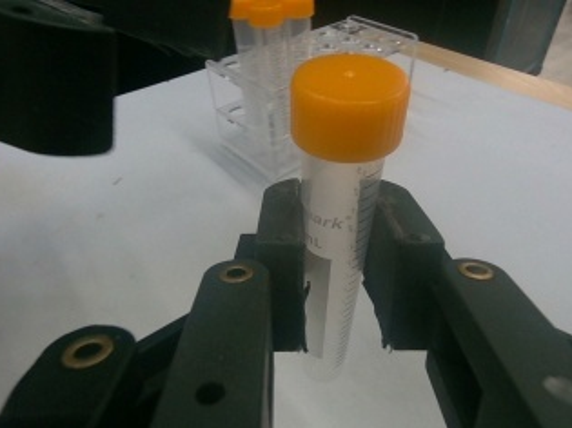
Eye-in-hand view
Q1. Say how far the tube at [342, 225] is from the orange cap at [349, 104]. (Unit: mm) No need to be exact. Number only.
A1. 26

Q2. Can you estimate how wide the orange cap actually is? (Unit: mm) No need to be exact. Number only.
A2. 17

